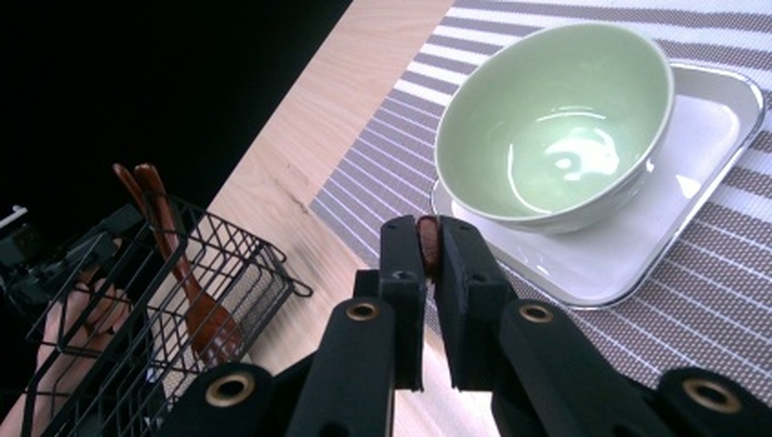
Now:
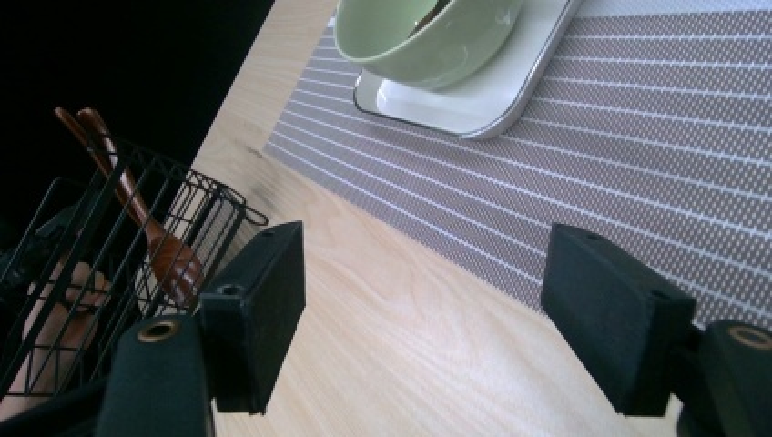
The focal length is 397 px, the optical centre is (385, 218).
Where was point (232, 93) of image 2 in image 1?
[274, 122]
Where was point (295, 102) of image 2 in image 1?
[351, 164]
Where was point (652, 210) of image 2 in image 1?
out of view
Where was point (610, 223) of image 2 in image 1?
out of view
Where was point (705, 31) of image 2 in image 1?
out of view
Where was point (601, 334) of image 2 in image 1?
on the gripper
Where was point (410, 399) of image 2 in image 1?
out of view
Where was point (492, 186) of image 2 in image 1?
hidden
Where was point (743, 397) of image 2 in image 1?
on the gripper
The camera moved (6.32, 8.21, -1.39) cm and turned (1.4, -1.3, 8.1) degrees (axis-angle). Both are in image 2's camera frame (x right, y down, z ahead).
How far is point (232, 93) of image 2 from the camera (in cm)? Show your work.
Same point in image 1: (274, 122)
Lens distortion: small
With the camera's turn undone = (274, 122) rotated by (-1.4, 1.3, -8.1) degrees = (273, 148)
Disparity in y = 148 - 93 = 55 px
Pixels from centre = 148 - 218 = -70 px
Depth = (focal length * move down - pixels from centre * move ahead) / disparity = (397 * 8.21 - (-70) * (-1.39)) / 55 = (3259.37 - 97.3) / 55 = 3162.07 / 55 = 57.5 cm
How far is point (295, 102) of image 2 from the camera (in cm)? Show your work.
Same point in image 1: (351, 164)
Lens distortion: small
With the camera's turn undone = (351, 164) rotated by (-1.4, 1.3, -8.1) degrees = (354, 179)
Disparity in y = 179 - 102 = 77 px
Pixels from centre = 179 - 218 = -39 px
Depth = (focal length * move down - pixels from centre * move ahead) / disparity = (397 * 8.21 - (-39) * (-1.39)) / 77 = (3259.37 - 54.21) / 77 = 3205.16 / 77 = 41.6 cm
